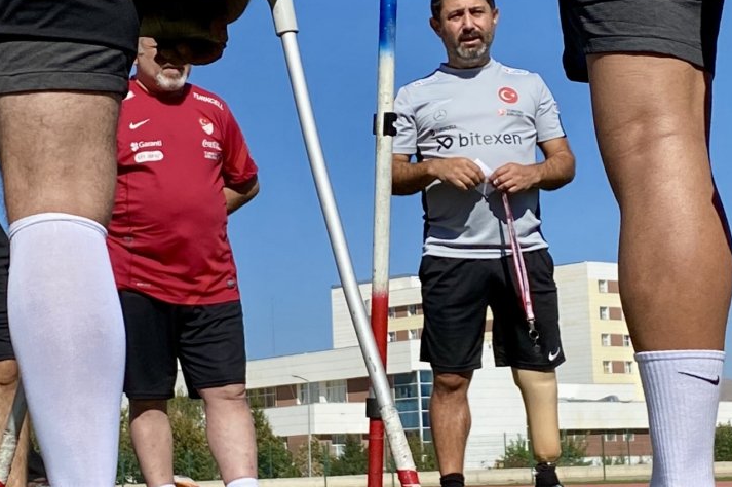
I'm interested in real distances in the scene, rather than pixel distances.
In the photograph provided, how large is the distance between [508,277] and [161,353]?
175 centimetres

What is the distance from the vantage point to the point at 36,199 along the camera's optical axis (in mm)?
2531

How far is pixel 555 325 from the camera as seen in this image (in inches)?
265

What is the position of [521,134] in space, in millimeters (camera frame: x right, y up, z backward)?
(796, 561, -6885)

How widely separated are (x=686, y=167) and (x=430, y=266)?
3.98 metres

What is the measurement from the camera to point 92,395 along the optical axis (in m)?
2.51

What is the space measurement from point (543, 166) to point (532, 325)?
2.67 feet

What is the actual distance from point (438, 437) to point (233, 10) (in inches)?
153

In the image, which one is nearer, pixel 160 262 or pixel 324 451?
pixel 160 262

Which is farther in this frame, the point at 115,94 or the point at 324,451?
the point at 324,451

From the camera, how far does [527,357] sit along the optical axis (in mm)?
6710

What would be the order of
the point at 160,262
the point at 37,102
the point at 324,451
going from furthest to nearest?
the point at 324,451 → the point at 160,262 → the point at 37,102

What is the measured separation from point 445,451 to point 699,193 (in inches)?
150

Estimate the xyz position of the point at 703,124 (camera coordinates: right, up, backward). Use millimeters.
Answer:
(735, 258, -2913)

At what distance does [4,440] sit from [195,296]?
349cm

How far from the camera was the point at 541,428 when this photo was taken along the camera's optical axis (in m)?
6.87

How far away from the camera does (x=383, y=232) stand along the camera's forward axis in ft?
10.3

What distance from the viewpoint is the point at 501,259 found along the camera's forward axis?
6684 mm

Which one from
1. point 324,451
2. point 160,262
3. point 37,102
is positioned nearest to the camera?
point 37,102

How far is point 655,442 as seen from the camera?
2.75m

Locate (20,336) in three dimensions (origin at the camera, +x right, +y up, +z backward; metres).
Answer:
(-0.65, -0.17, -2.52)

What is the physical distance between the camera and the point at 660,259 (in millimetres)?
2736

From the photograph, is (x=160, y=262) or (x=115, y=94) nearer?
(x=115, y=94)
